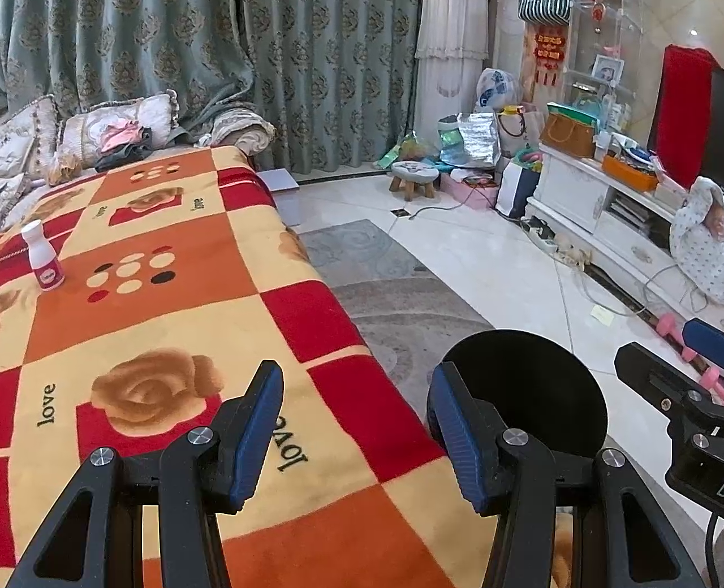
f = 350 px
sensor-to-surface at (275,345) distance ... 0.3 metres
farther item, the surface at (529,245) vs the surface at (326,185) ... the surface at (326,185)
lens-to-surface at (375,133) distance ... 2.3 metres
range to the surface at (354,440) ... 0.3 metres
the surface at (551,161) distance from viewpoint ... 1.5 metres
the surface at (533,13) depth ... 1.3 metres
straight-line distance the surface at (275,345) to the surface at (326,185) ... 1.8 metres
